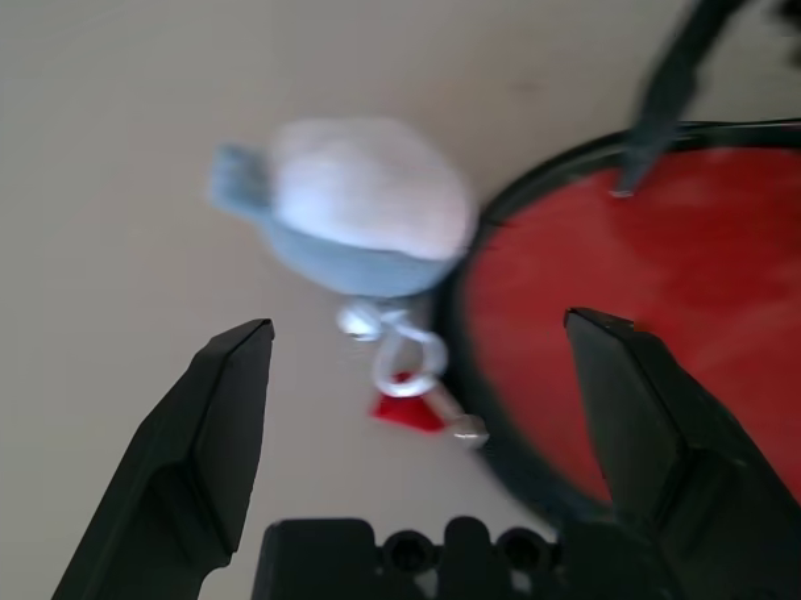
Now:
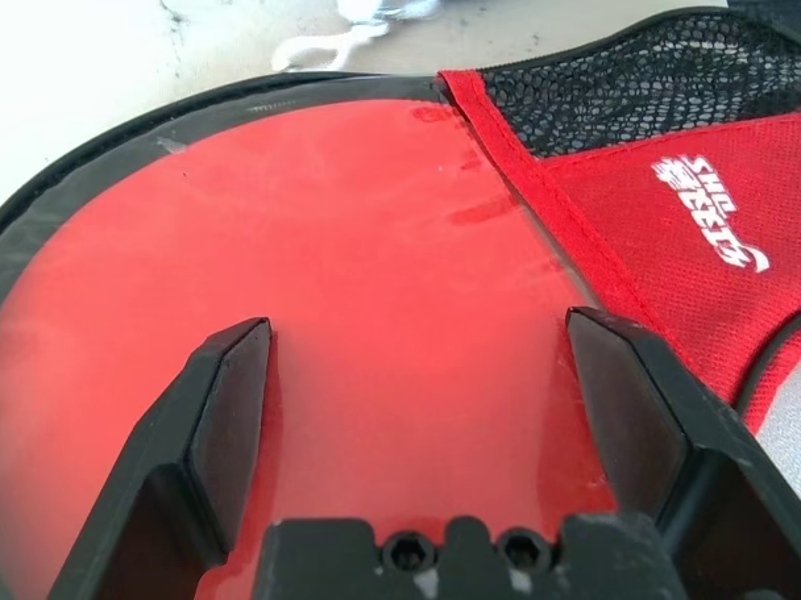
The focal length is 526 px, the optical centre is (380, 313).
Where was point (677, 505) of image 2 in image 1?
on the gripper
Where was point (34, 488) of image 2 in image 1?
[527, 420]
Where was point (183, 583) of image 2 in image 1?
on the gripper
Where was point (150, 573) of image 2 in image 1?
on the gripper
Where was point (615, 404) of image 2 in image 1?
on the gripper
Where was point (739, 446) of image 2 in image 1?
on the gripper
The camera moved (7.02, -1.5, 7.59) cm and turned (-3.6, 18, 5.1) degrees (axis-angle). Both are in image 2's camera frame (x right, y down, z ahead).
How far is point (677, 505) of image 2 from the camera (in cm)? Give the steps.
Match in image 1: it moves with the camera, so can't triangulate
Estimated depth ≈ 8.0 cm
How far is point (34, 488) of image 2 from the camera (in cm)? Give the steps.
Match in image 1: (527, 420)
Lens distortion: small
With the camera's turn undone = (527, 420) rotated by (3.6, -18, -5.1) degrees = (365, 377)
Parallax in x = 365 - 34 = 331 px
Pixels from centre = 365 - 380 = -15 px
Depth = (focal length · move right - pixels from centre · move ahead) / parallax = (526 · 7.02 - (-15) · 7.59) / 331 = (3692.52 - (-113.85)) / 331 = 3806.37 / 331 = 11.5 cm
